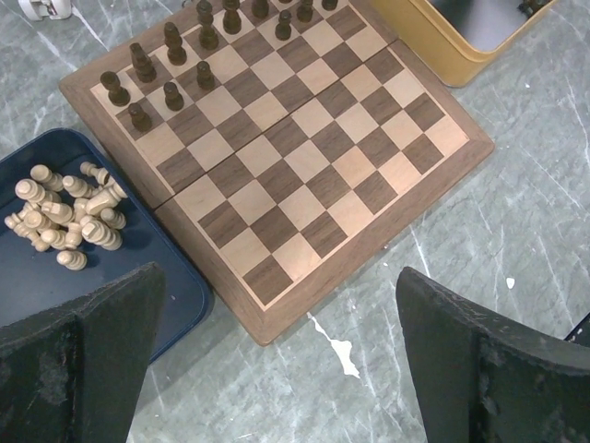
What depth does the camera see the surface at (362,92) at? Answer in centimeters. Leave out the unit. 37.4
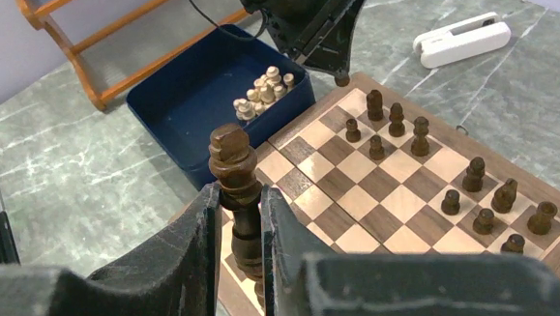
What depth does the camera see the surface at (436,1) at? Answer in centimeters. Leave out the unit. 58.9
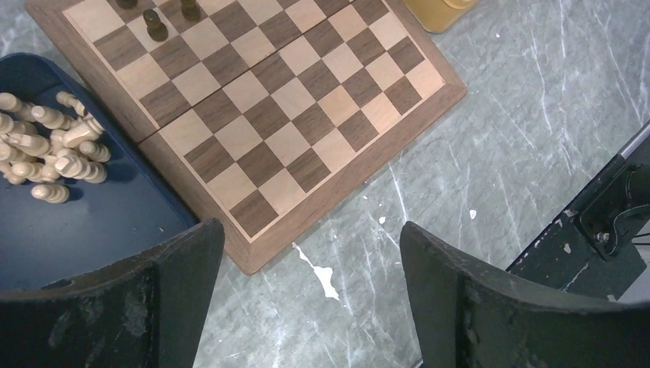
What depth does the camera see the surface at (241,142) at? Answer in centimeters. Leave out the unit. 28.8
